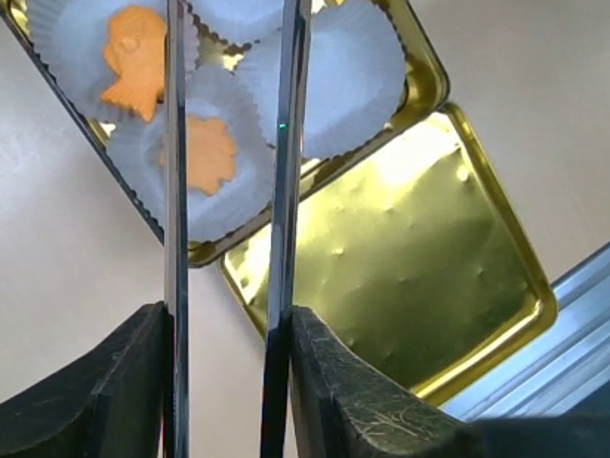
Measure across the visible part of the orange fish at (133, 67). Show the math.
Physical size: about 5.4 cm
Endpoints: (131, 109), (138, 7)
Size in the image = sqrt((138 - 131)^2 + (109 - 7)^2) = 102 px
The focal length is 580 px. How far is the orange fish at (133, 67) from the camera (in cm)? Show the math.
Distance from the camera = focal length * physical size / size in the image = 580 * 5.4 / 102 = 30.7 cm
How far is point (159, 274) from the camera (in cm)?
34.7
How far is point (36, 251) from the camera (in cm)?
33.1
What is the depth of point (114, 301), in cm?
34.5
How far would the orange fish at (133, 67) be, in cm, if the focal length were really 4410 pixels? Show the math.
Distance from the camera = focal length * physical size / size in the image = 4410 * 5.4 / 102 = 233.5 cm
